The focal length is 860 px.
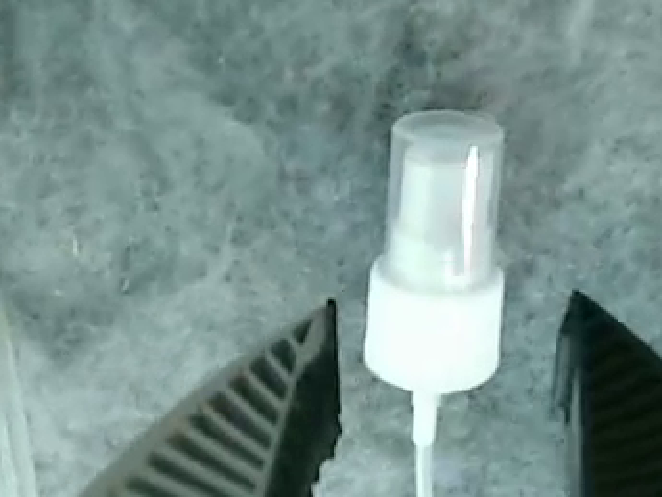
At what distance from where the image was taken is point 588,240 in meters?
0.145

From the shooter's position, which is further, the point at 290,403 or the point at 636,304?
the point at 636,304

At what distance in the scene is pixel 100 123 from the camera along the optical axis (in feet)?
0.471

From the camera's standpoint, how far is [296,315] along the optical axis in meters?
0.158

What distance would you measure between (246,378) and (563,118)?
6.4cm

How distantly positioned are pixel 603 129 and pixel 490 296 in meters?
0.033

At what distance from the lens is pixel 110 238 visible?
0.505ft

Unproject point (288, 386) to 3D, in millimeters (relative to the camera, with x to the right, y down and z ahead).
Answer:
(-5, 18, 116)

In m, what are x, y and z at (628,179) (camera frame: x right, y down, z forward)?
(0.049, -0.011, 0.139)

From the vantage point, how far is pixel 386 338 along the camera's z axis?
13.8cm

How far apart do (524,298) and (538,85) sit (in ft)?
0.128

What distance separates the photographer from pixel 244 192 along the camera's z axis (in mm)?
147

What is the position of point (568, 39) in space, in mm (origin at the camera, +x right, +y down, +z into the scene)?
(36, -32, 129)

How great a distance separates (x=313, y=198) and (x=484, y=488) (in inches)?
2.81

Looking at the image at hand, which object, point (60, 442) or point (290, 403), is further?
point (60, 442)

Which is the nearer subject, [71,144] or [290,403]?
[290,403]

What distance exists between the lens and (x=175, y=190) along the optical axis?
14.8 centimetres

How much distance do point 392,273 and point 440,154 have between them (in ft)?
0.069

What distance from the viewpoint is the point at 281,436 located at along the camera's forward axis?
10.7cm

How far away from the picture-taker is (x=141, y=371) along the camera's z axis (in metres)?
0.167

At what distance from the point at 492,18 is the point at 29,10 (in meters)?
0.069
